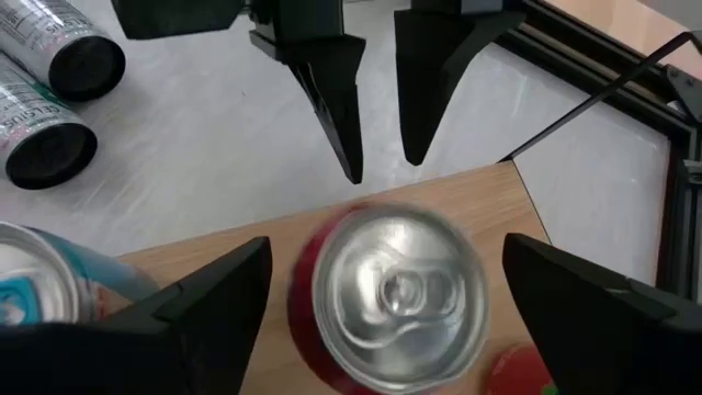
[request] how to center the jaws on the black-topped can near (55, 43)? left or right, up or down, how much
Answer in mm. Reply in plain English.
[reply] Jog 199 mm to the left and 68 mm up.
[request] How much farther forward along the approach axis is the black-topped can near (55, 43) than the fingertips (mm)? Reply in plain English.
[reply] Roughly 149 mm.
